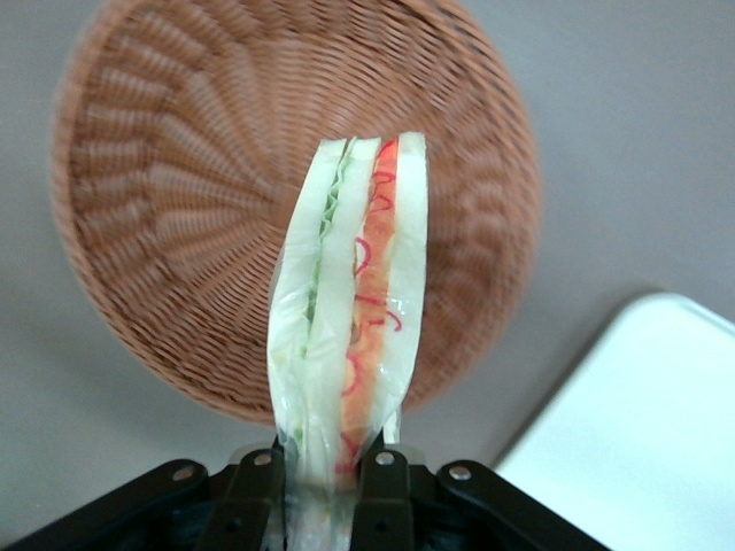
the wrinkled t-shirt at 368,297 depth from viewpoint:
Not visible
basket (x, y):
162,171
